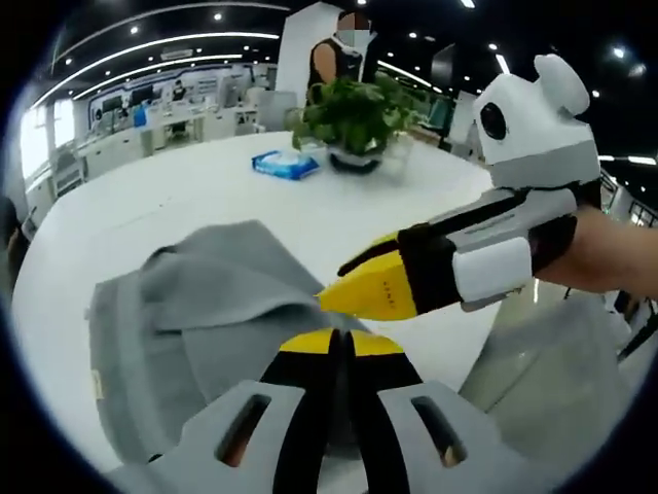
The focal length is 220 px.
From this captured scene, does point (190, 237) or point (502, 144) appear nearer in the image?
point (502, 144)

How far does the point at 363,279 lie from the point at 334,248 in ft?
0.829

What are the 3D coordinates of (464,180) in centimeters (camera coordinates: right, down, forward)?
(56.9, -26.2, 84.1)

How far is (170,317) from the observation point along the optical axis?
180 millimetres

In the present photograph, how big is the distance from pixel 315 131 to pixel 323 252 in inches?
15.67

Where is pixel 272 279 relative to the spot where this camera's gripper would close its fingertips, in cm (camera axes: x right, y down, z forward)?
(-7.4, -0.3, 12.4)

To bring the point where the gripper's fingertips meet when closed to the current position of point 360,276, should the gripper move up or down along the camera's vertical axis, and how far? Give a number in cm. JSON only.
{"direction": "up", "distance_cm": 3.4}

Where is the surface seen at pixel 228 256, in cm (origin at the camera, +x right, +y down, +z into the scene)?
(-15.7, 2.6, 28.6)

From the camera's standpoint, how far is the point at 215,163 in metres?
0.610

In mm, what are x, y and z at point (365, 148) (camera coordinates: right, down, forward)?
(74, -241, 548)

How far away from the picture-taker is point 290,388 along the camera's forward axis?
5.8 cm

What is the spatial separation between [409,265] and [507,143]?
0.288 feet

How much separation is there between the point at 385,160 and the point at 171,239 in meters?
0.578

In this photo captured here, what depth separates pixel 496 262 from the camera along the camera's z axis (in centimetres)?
6.4

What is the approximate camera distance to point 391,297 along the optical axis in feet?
0.293

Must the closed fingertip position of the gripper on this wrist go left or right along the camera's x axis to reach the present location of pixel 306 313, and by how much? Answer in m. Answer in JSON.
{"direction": "left", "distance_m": 0.029}

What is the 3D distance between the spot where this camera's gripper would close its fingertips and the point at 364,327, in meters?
0.123

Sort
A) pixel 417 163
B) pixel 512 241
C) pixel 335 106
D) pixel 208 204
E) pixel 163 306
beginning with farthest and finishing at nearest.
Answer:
pixel 417 163 → pixel 335 106 → pixel 208 204 → pixel 163 306 → pixel 512 241

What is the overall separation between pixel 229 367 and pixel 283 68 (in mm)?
4148

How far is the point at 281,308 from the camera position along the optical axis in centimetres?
22.1

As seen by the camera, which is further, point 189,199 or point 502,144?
point 189,199

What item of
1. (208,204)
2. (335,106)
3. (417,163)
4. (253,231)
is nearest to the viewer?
(253,231)

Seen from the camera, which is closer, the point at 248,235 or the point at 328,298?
the point at 328,298

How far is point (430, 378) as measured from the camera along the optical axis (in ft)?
0.612

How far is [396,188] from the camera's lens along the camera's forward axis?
0.593m

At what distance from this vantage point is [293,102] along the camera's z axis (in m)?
2.020

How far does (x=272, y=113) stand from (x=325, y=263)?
2.251m
